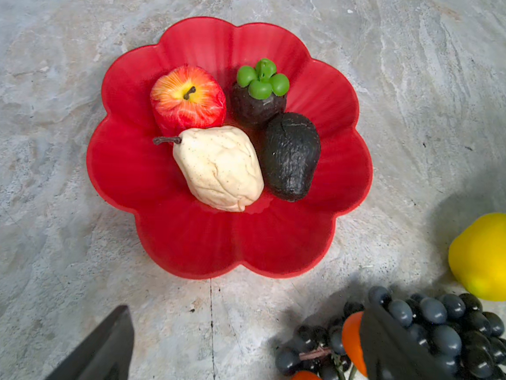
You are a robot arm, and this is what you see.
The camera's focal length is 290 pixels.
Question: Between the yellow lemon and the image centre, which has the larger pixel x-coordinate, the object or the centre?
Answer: the object

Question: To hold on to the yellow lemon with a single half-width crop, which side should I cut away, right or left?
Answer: left

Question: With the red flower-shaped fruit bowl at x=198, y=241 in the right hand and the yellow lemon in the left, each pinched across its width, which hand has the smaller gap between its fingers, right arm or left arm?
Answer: left arm

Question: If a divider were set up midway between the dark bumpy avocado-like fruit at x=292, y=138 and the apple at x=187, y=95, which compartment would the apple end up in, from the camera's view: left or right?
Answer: left

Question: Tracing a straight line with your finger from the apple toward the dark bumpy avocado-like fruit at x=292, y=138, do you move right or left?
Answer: right

